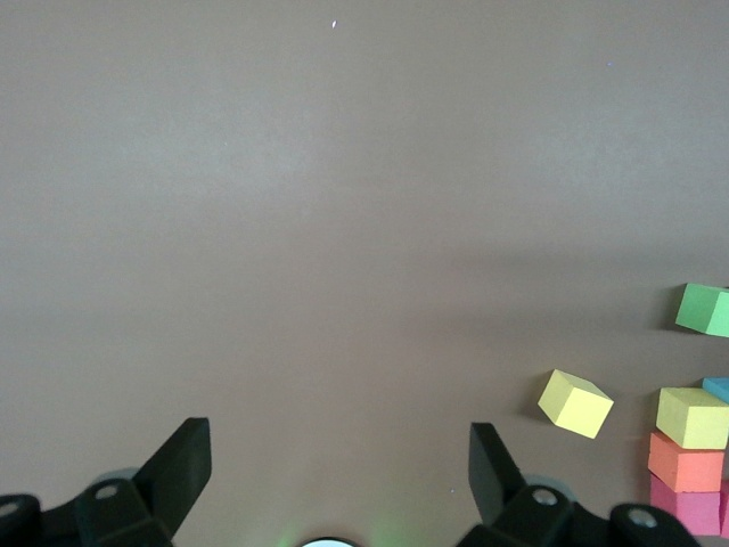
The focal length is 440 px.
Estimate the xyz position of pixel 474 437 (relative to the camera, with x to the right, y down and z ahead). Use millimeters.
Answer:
(36, 53, 147)

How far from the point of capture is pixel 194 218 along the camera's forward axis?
610mm

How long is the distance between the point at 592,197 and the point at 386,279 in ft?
0.991

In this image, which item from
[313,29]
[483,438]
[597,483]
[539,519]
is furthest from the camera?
[597,483]

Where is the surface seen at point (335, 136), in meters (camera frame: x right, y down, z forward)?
(-0.043, -0.189, 0.587)

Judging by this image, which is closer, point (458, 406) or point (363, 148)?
point (363, 148)

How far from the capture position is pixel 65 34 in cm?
56.8

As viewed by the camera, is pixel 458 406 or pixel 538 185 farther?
pixel 458 406

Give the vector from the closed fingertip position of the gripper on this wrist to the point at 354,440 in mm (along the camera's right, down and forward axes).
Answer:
(-10, 184, 504)

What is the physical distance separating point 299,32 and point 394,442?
1.933ft

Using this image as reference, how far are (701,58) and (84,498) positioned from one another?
754mm

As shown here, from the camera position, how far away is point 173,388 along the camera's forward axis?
65.7 cm

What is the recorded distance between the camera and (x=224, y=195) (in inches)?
23.75

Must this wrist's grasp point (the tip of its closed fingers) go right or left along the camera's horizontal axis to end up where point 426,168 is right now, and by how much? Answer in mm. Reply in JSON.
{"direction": "right", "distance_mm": 89}

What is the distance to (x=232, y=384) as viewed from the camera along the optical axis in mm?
655

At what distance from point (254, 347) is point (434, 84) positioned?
43.9 cm

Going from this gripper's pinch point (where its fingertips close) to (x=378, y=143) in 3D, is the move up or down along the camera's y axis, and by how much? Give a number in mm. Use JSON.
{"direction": "up", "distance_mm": 242}

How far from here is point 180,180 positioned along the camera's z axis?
0.600 m

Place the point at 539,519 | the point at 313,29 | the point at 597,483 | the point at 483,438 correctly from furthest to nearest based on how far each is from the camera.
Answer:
the point at 597,483 > the point at 313,29 > the point at 483,438 > the point at 539,519

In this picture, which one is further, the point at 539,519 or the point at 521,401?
the point at 521,401

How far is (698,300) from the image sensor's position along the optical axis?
0.589 m

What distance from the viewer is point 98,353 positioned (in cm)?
64.8

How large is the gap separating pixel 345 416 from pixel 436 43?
0.532m

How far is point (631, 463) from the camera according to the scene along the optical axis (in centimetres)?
67.0

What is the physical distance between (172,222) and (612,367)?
66.3 centimetres

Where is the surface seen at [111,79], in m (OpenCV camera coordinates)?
(-0.339, -0.263, 0.577)

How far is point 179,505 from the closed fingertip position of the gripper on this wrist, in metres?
0.057
